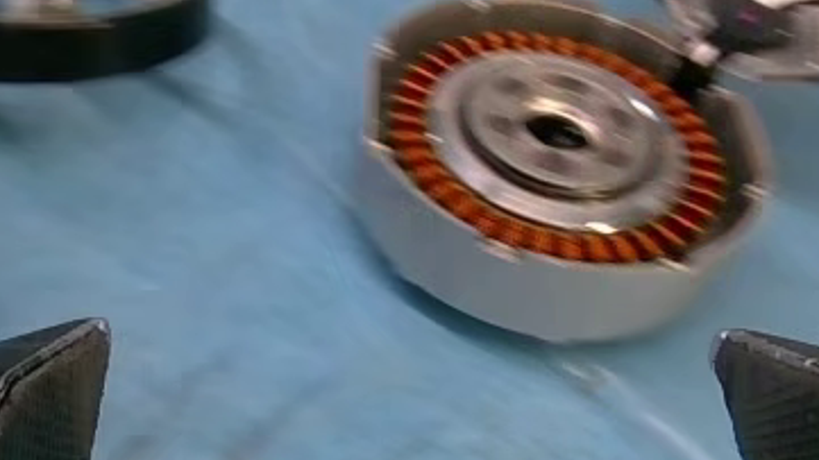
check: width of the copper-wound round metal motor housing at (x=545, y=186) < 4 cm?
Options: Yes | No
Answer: No
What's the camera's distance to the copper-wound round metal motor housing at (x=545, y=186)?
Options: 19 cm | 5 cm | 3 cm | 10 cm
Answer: 19 cm
